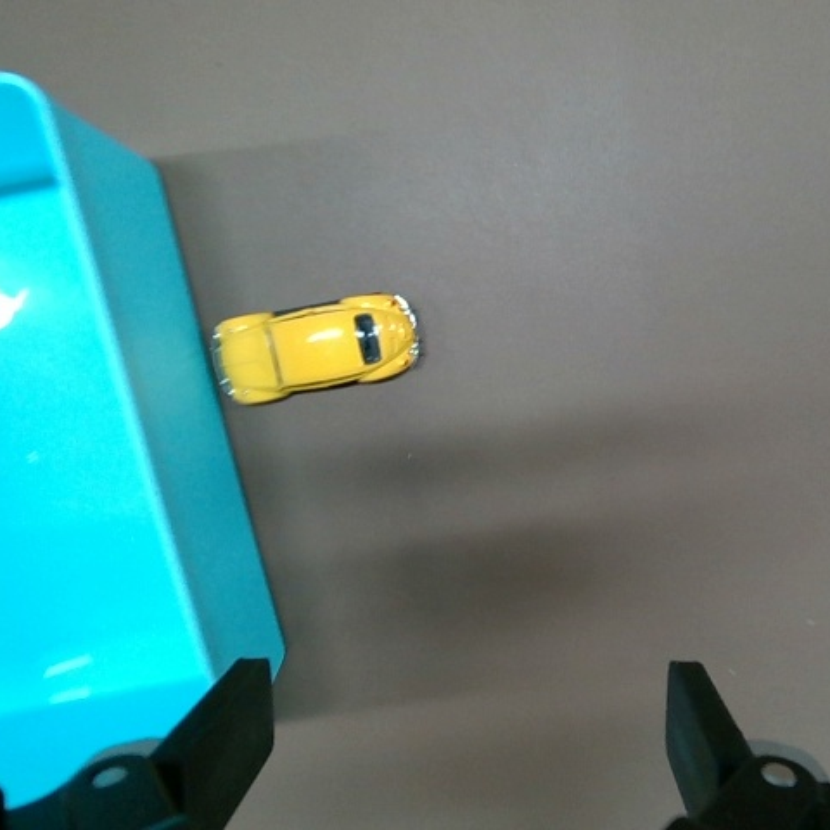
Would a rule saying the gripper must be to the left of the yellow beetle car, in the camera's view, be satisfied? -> no
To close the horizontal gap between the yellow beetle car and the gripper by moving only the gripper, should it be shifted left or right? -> left
